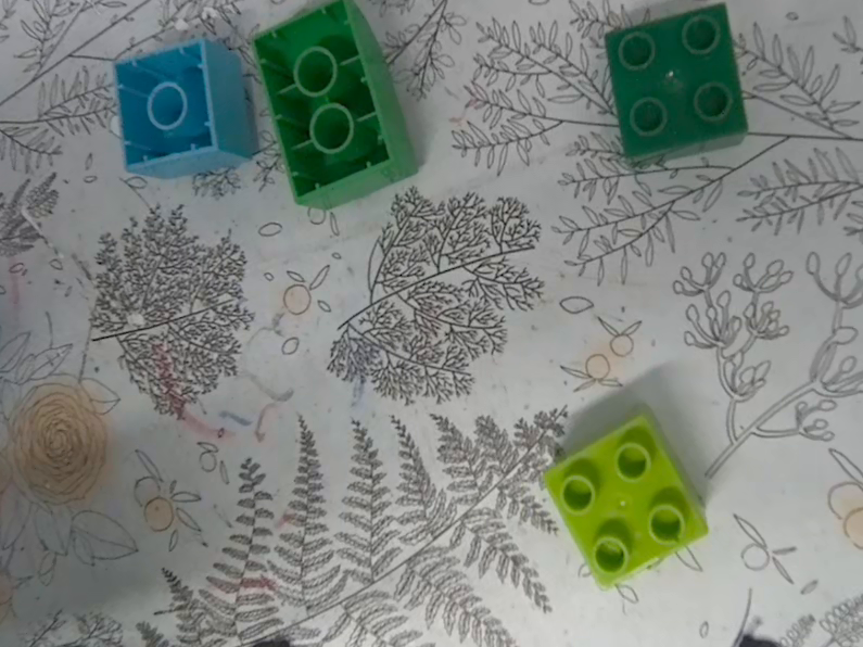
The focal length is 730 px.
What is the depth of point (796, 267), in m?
0.198
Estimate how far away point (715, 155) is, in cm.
20.3
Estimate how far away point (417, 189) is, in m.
0.221
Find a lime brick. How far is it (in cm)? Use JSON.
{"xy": [625, 502], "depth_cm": 18.7}
